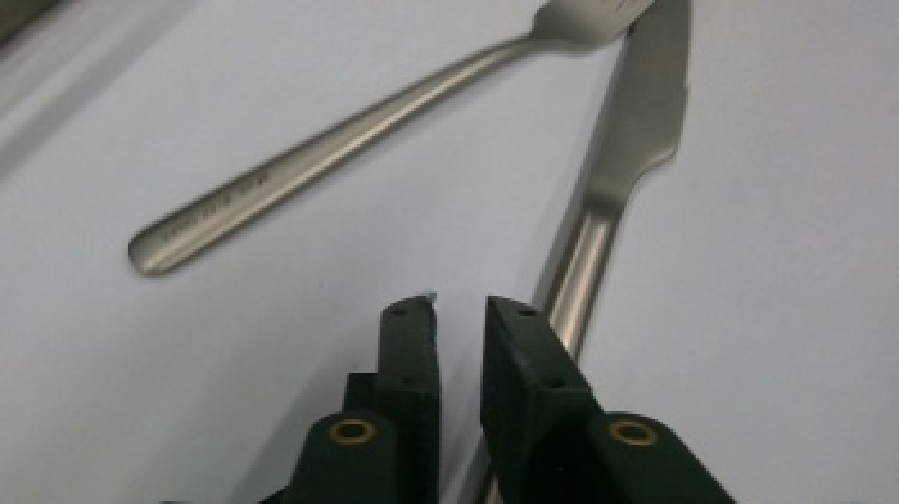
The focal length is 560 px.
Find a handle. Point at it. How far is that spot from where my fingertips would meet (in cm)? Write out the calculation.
Where the fingertips would meet: at (456, 346), depth ≈ 11.4 cm
Handle: at (201, 225), depth ≈ 14.1 cm
Forward = object depth - fingertip depth = 14.1 - 11.4 = 2.7 cm
Right of the fingertips ≈ -6.2 cm
Down from the fingertips ≈ -2.9 cm
Straight-line distance = sqrt(forward^2 + right^2 + down^2) = sqrt(2.7^2 + (-6.2)^2 + (-2.9)^2) = 7.4 cm
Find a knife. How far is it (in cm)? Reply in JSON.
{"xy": [638, 135], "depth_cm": 15.6}
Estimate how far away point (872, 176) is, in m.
0.16
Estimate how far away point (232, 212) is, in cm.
14.3
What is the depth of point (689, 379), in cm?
13.1
